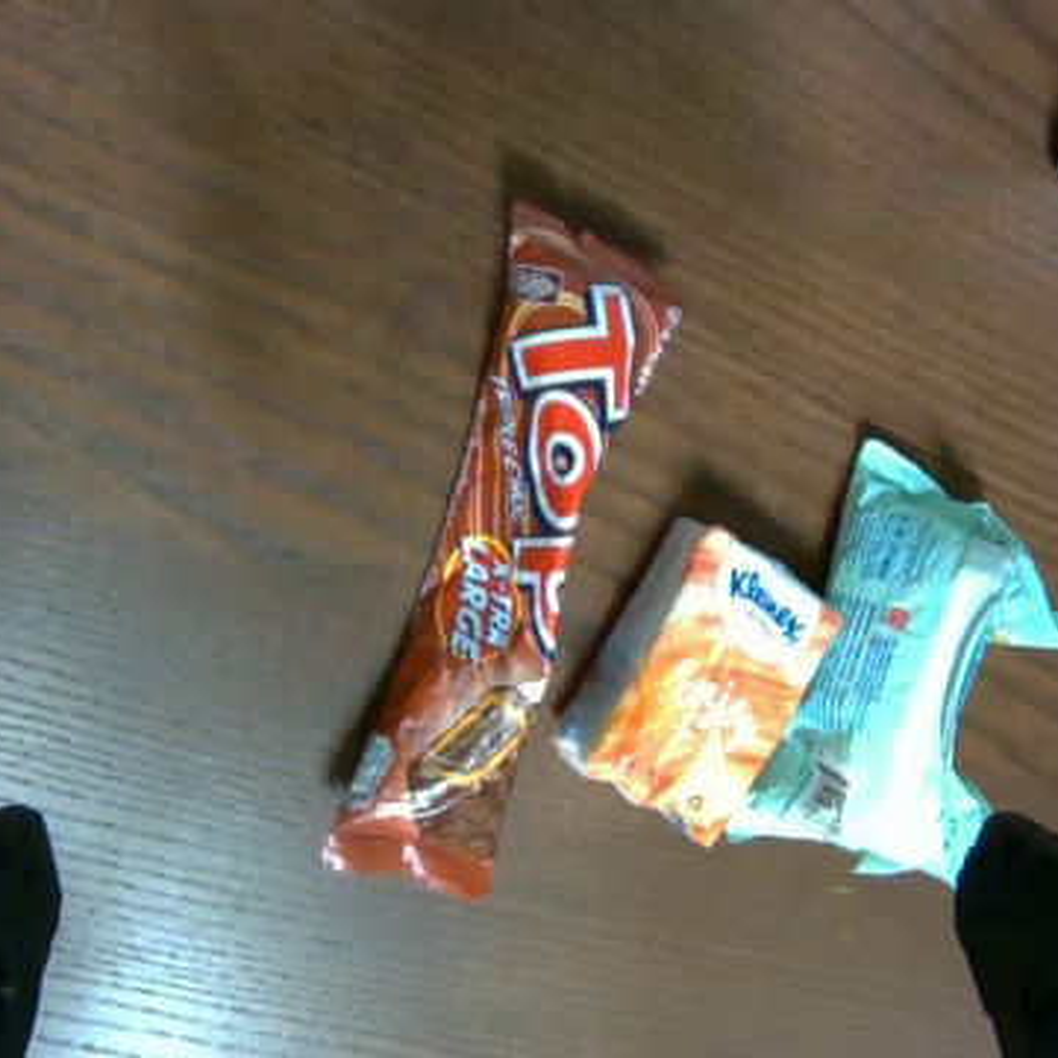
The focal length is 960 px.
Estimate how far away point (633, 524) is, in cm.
27.2
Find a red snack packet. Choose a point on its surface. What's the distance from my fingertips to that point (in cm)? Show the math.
Where the fingertips would meet: at (491, 868), depth ≈ 9.5 cm
Red snack packet: at (589, 321), depth ≈ 22.6 cm
Forward = object depth - fingertip depth = 22.6 - 9.5 = 13.1 cm
Right of the fingertips ≈ 2.2 cm
Down from the fingertips ≈ -8.3 cm
Total distance = √(forward² + right² + down²) = √(13.1² + 2.2² + (-8.3)²) = 15.7 cm
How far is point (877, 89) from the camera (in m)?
0.275
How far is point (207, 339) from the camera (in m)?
0.232
